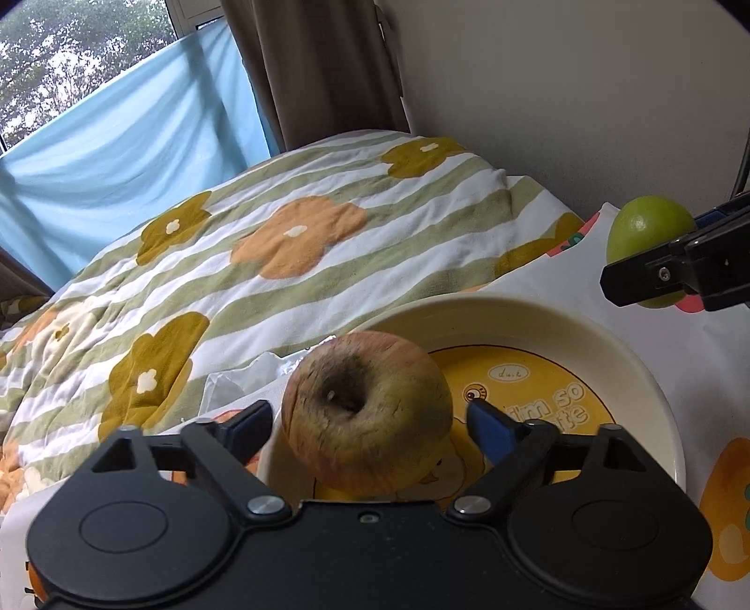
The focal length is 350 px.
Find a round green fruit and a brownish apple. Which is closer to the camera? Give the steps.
Round green fruit: pixel (649, 221), depth ~ 10.9 cm
Brownish apple: pixel (365, 405), depth ~ 13.3 cm
Depths: 10.9 < 13.3
Closer to the camera: round green fruit
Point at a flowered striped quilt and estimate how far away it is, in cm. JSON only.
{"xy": [342, 229], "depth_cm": 67.8}
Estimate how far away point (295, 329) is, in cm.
52.1
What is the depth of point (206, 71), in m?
0.97
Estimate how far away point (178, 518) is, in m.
0.05
